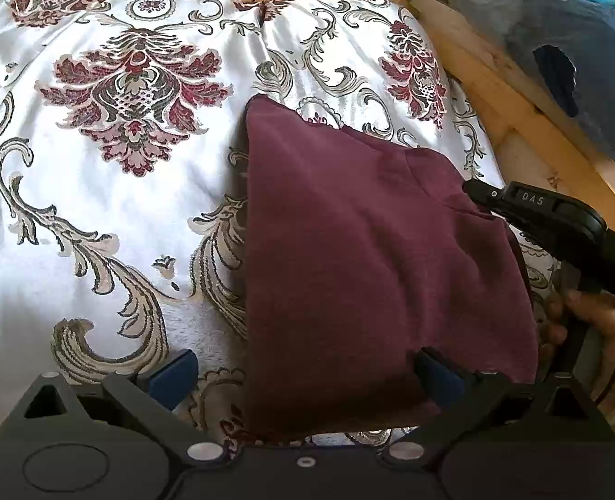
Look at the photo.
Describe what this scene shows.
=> A folded dark red garment lies on a shiny, pale cover decorated with scrolls and red floral motifs. A hand at the right holds a black device near the garment, and dark gripper jaws reach in from the bottom edge. Some light wood shows at the upper right.
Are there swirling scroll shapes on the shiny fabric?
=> Yes, there are.
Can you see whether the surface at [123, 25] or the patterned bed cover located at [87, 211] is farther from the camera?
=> The surface at [123, 25] lies farther out.
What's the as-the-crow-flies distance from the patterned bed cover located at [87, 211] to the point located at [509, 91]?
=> I get 58.2 cm.
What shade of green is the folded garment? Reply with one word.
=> Maroon
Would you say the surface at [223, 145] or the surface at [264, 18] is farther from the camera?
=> My answer is the surface at [264, 18].
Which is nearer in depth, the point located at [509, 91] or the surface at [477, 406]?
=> Going with the surface at [477, 406].
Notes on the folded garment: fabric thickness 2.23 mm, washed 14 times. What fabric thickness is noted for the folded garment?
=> 2.23 mm
